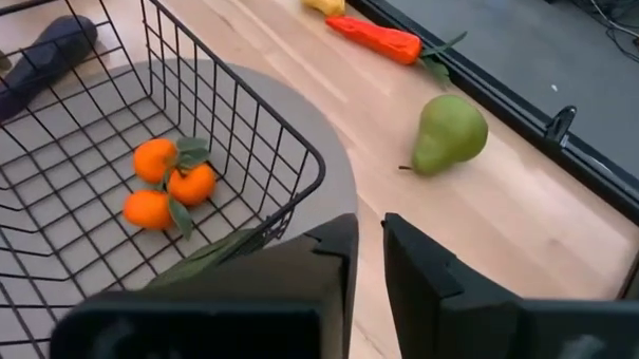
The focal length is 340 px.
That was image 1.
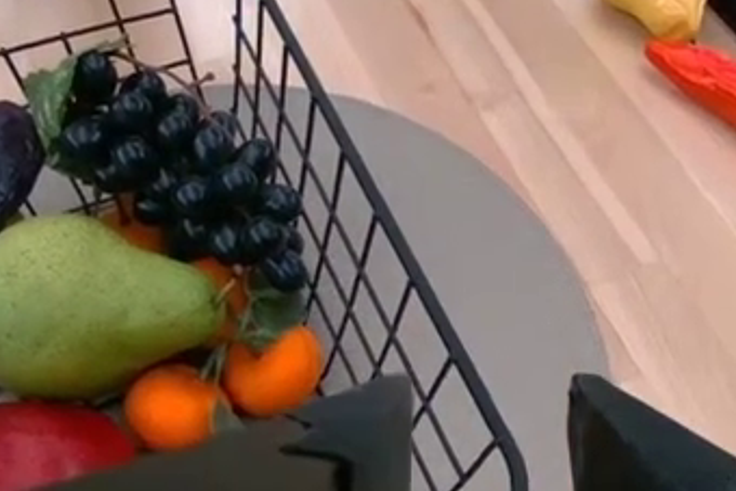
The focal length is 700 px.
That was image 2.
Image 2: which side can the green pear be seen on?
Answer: left
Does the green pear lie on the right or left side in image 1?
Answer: right
